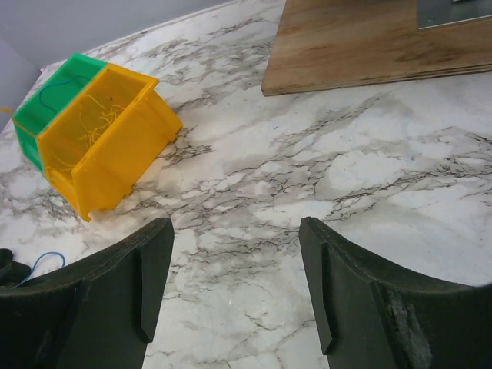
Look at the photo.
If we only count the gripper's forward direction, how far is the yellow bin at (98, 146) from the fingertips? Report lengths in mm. 168mm.
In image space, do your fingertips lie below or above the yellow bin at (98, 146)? Below.
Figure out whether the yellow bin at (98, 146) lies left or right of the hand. Left.
